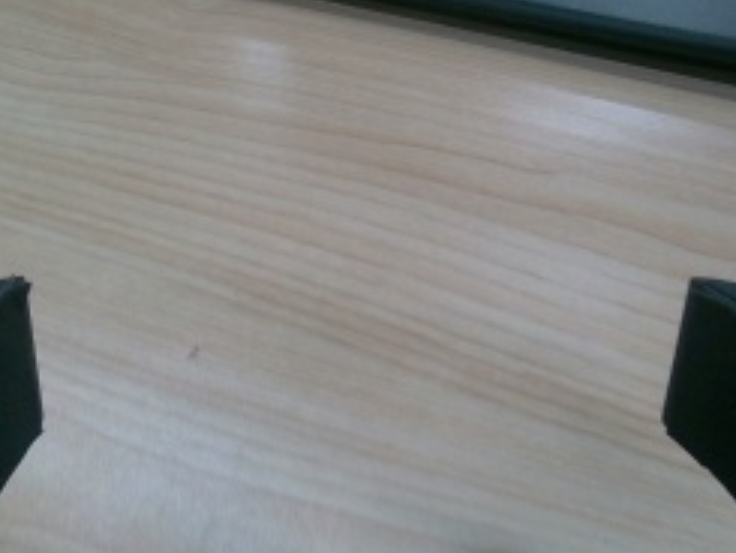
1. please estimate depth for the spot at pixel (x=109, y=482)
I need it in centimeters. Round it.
12 centimeters
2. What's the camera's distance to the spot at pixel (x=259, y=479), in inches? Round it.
5 inches
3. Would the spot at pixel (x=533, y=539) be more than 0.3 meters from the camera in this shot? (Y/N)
N
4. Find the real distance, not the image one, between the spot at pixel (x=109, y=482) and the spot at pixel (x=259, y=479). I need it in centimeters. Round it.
3 centimeters
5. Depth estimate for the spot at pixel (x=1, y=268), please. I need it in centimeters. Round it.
15 centimeters
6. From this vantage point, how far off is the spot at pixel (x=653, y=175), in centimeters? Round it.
20 centimeters
